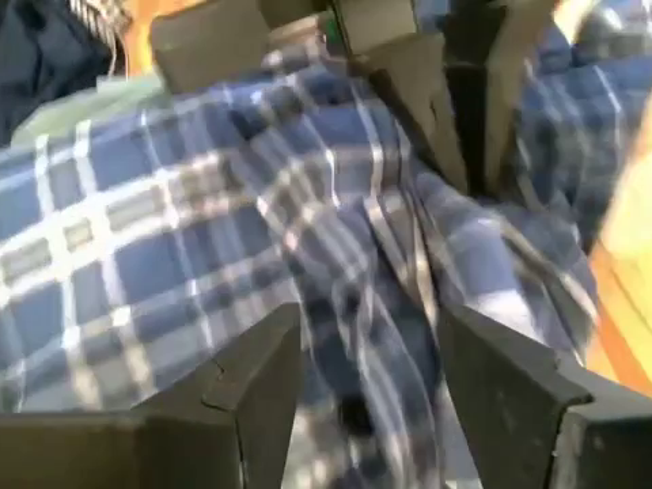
camera-to-point [495, 212] distance ... 16.3 cm
point [473, 50] camera range ... 15.0 cm
point [493, 67] depth from viewpoint ... 14.6 cm
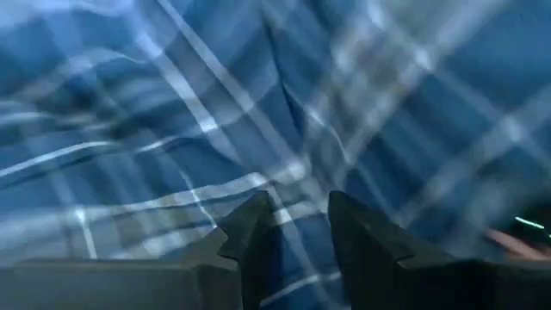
camera-to-point [421, 290] distance ... 5.1 cm
point [236, 75] camera range ... 12.0 cm
point [133, 282] depth from viewpoint ... 3.4 cm
